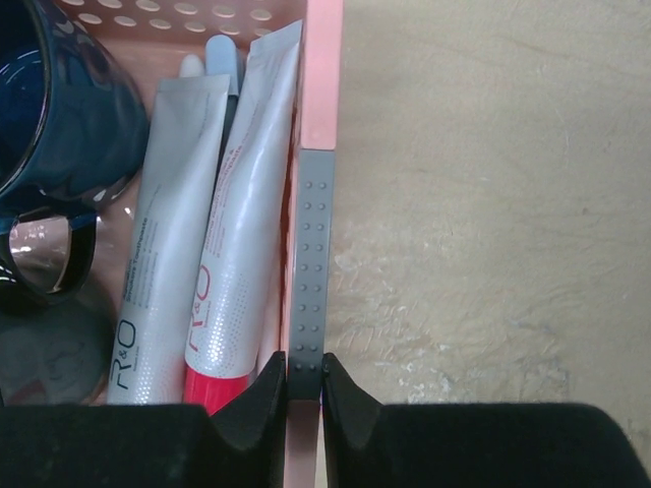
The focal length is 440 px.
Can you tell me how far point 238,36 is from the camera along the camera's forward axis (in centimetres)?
18.4

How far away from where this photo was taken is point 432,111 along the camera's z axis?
22.0 centimetres

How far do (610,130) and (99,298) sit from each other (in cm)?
26.2

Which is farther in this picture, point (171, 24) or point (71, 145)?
point (171, 24)

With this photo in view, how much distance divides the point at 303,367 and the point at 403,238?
10.9cm

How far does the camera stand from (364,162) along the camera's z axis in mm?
220

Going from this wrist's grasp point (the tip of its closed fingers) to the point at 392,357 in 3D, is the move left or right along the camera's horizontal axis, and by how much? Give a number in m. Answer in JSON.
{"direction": "right", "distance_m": 0.041}

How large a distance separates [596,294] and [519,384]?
6.2 cm

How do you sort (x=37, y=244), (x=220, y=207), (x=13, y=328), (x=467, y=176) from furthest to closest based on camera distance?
(x=467, y=176) > (x=37, y=244) > (x=220, y=207) > (x=13, y=328)

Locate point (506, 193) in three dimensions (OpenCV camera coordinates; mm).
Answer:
(91, -25, 225)

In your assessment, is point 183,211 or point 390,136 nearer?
point 183,211

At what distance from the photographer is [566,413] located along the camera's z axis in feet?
0.112

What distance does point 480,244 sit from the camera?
226 millimetres

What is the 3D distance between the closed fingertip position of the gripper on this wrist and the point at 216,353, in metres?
0.052

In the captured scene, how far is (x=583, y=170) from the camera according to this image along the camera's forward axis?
22.7cm

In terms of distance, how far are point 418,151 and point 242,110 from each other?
0.091 metres

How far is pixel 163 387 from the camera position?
0.614 feet

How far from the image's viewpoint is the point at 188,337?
0.187 meters

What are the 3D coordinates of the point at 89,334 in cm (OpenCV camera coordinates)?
(-9.8, 3.8, 17.9)

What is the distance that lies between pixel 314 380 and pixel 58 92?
11.3 cm

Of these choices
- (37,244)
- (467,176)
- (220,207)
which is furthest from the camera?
(467,176)

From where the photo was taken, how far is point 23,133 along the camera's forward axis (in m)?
0.190

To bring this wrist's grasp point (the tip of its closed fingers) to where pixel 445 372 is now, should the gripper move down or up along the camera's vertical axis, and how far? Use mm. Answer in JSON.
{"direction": "down", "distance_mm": 29}

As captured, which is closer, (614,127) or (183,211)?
(183,211)

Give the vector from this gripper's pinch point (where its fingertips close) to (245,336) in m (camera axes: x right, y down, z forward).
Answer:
(-0.026, 0.000, 0.037)

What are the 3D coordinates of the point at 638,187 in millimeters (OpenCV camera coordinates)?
(160, -29, 229)

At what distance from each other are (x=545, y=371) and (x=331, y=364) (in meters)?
0.160
